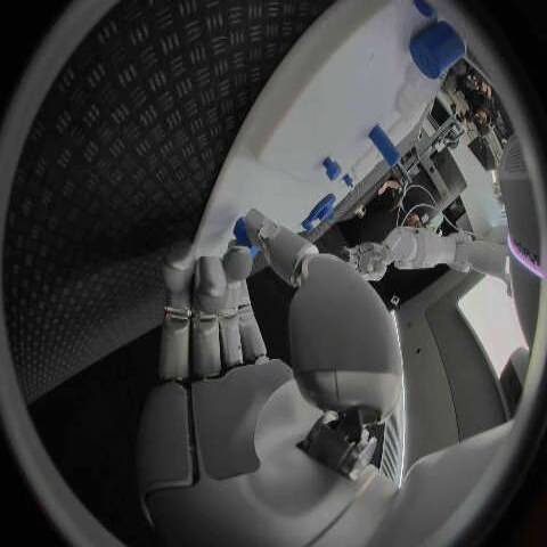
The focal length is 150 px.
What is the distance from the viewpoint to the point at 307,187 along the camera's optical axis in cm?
17.1

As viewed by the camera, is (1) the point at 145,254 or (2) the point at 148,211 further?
(1) the point at 145,254

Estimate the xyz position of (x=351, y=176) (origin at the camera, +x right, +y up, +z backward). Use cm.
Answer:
(15.6, 14.7, -24.4)

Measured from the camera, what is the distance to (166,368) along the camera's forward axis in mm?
69

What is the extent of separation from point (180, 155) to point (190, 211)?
38 millimetres

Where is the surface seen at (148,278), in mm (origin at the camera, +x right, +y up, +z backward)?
(-108, -4, -114)

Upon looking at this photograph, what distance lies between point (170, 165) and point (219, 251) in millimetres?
104

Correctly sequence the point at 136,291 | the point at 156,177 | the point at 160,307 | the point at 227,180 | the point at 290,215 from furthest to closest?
the point at 290,215 > the point at 160,307 > the point at 136,291 > the point at 227,180 > the point at 156,177

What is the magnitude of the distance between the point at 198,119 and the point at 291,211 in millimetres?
166

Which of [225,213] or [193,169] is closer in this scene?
[193,169]

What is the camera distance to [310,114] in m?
0.064

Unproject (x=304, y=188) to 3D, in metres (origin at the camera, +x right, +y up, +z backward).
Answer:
(0.043, 0.081, -0.170)

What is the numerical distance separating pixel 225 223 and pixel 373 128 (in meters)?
0.165

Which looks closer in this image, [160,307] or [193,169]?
[193,169]

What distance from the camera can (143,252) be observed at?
0.089m

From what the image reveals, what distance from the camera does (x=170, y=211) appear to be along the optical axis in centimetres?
8.3

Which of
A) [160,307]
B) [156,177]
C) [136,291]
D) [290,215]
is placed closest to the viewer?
[156,177]

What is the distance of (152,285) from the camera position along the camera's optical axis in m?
0.124

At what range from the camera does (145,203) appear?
0.066m

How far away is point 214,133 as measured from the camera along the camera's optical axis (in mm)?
65

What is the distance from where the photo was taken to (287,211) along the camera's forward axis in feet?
0.644

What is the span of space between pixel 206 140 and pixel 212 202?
37 millimetres

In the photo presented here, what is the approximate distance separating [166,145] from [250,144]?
0.042 m
